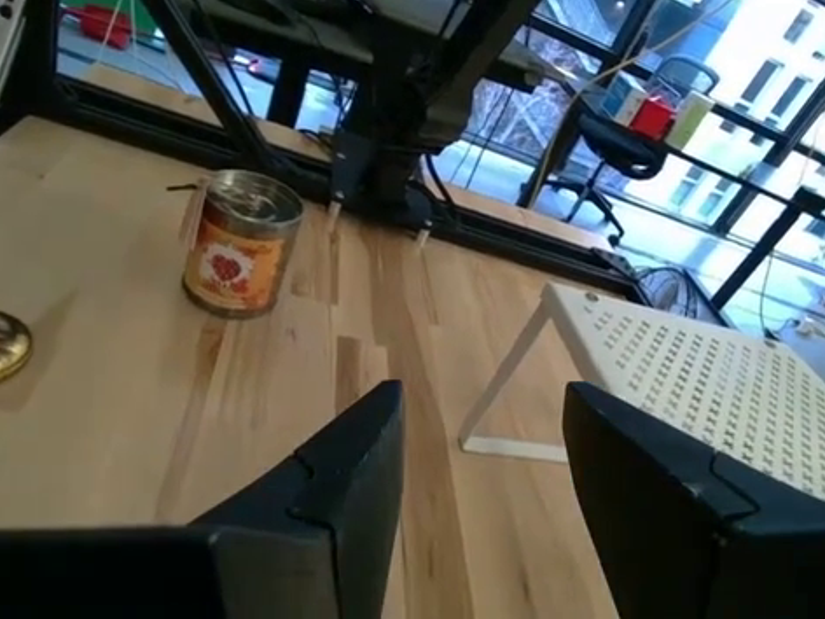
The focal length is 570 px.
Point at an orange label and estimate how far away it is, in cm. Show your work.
Pixel: (233, 261)
Edges: (188, 257), (273, 279)
Size in the image = √((273 − 188)² + (279 − 257)²) = 88 px
Physical size ≈ 6.3 cm
Depth = focal length × physical size / size in the image = 570 × 6.3 / 88 = 40.8 cm
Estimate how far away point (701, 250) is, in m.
3.93
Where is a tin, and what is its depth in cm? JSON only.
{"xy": [249, 219], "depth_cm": 40.0}
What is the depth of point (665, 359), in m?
0.34
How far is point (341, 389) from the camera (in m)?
0.43
